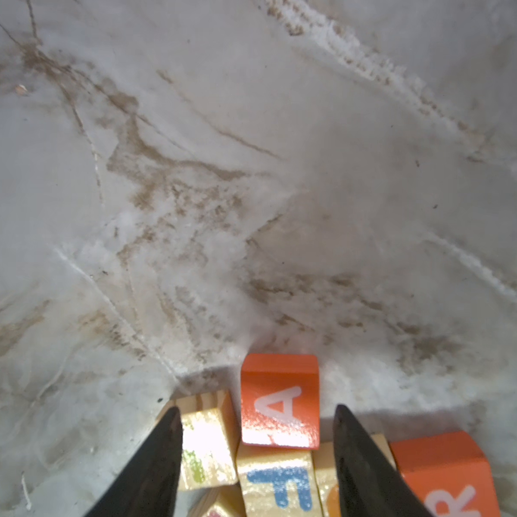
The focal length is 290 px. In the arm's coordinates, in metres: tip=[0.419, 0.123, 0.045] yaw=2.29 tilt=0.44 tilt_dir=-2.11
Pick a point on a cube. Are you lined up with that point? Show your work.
Cube: pixel (277, 478)
Spot straight below the gripper: (265, 398)
Gap right in the picture: about 0.004 m
Gap up in the picture: about -0.030 m
Picture right, in the arm's axes = (cos(yaw), sin(yaw)) = (cos(2.29), sin(2.29)) = (-0.659, 0.752)
Picture up, in the arm's axes = (-sin(yaw), cos(yaw)) = (-0.752, -0.659)
Move = gap right * picture right + gap up * picture up = 0.004 * (-0.659, 0.752) + (-0.030) * (-0.752, -0.659) = (0.020, 0.023) m
New position = tip + move = (0.419, 0.123) + (0.020, 0.023) = (0.439, 0.146) m
Distance to move = sqrt(0.020^2 + 0.023^2) = 0.030 m
Lined up (within 0.02 m)? 0.030 >= 0.02, so no
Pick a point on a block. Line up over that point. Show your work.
Block: pixel (279, 379)
Spot straight below the gripper: (265, 398)
Gap right in the picture: about 0.005 m
Gap up in the picture: about 0.007 m
Picture right, in the arm's axes = (cos(yaw), sin(yaw)) = (cos(2.29), sin(2.29)) = (-0.659, 0.752)
Picture up, in the arm's axes = (-sin(yaw), cos(yaw)) = (-0.752, -0.659)
Move = gap right * picture right + gap up * picture up = 0.005 * (-0.659, 0.752) + 0.007 * (-0.752, -0.659) = (-0.009, -0.001) m
New position = tip + move = (0.419, 0.123) + (-0.009, -0.001) = (0.410, 0.122) m
Distance to move = sqrt((-0.009)^2 + (-0.001)^2) = 0.009 m
Lined up before the move (within 0.02 m)? 0.009 < 0.02, so yes
